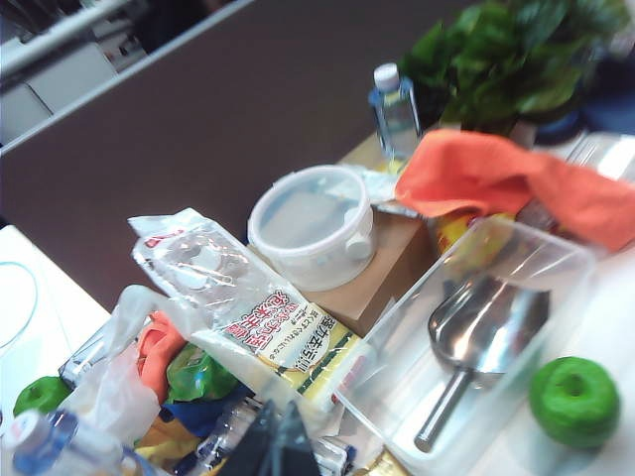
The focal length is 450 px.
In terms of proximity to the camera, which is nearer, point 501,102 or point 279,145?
point 501,102

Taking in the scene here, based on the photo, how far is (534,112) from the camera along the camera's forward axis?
528 mm

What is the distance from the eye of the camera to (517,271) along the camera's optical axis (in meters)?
0.555

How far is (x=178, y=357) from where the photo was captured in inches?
22.28

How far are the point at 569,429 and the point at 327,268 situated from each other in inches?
11.19

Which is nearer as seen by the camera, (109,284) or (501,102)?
(501,102)

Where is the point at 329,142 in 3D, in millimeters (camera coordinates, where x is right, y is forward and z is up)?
(10, 798, 174)

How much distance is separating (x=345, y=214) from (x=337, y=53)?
12.48 inches

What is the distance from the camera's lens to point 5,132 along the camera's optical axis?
2690mm

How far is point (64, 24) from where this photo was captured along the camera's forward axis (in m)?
2.886

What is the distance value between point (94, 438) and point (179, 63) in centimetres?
44.4

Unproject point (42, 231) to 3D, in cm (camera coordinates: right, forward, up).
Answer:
(-36.1, 57.7, 1.1)

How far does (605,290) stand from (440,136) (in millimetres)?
271

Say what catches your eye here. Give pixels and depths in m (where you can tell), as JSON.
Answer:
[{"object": "shiny steel scoop", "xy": [485, 332], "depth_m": 0.510}, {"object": "long clear plastic tub", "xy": [556, 260]}]

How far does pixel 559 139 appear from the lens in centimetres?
71.0

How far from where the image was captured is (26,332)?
2.740 ft

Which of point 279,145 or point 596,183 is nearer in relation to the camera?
point 596,183

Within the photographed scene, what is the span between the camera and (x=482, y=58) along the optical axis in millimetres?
516
